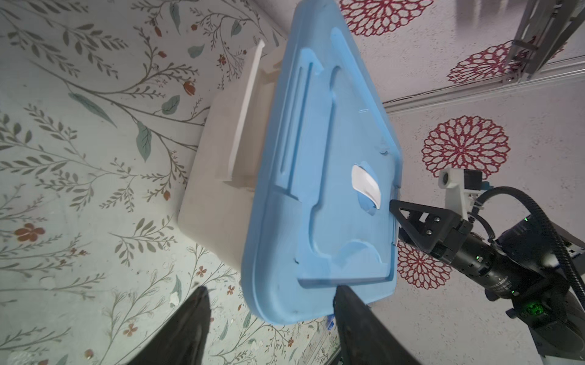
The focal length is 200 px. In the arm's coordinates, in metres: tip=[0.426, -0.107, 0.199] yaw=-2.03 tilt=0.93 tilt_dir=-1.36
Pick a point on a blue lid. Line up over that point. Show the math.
Blue lid: at (320, 241)
Going straight down, the gripper lands at: (246, 286)
Gap right in the image ≈ 0.068 m
Gap up in the image ≈ 0.011 m
Image right, in the arm's axes = (cos(yaw), sin(yaw)) = (cos(-2.03), sin(-2.03)) = (-0.443, -0.896)
Image up, in the arm's axes = (-sin(yaw), cos(yaw)) = (0.896, -0.443)
Move = gap right × image right + gap up × image up = 0.068 × (-0.443, -0.896) + 0.011 × (0.896, -0.443) = (-0.020, -0.066) m
Target = tip + move = (0.426, -0.107) + (-0.020, -0.066) = (0.406, -0.173) m
Distance to move = √((-0.020)² + (-0.066)²) = 0.069 m
Lined up before moving (within 0.02 m)? 0.069 ≥ 0.02, so no
